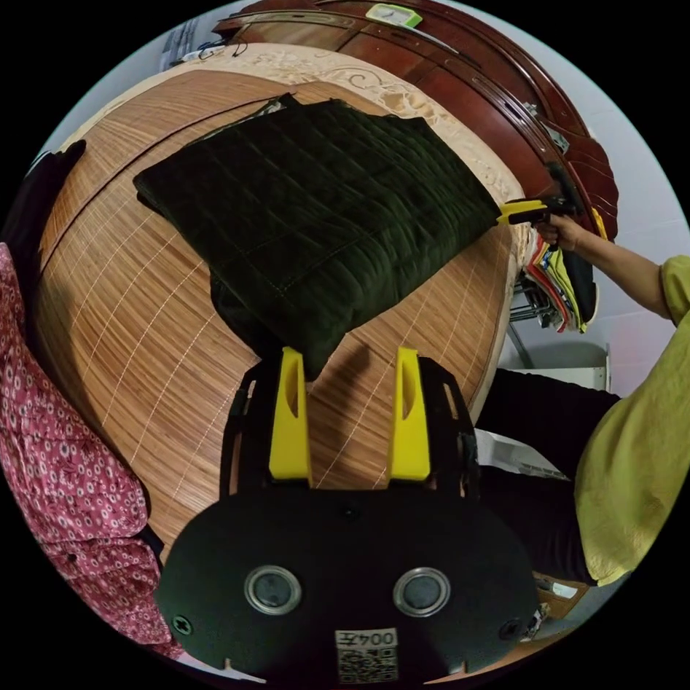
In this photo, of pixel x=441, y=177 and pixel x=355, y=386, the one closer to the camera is pixel x=355, y=386.
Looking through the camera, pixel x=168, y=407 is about 17.4 cm away.
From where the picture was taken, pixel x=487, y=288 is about 38.4 cm away.
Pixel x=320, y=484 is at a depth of 22.3 cm.
